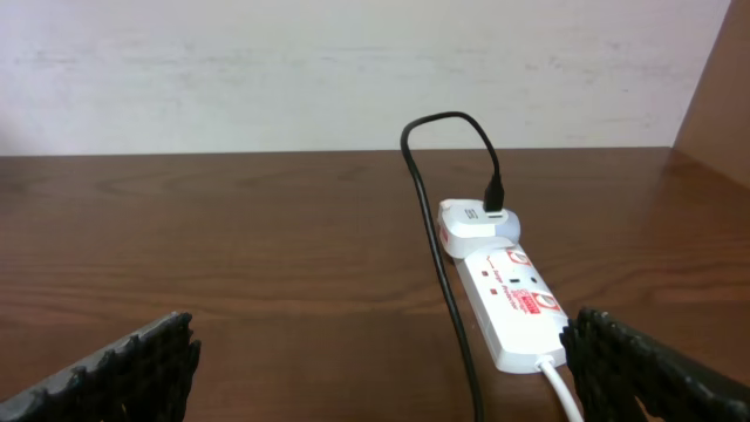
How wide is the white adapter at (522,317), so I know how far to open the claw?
roughly 6.5 cm
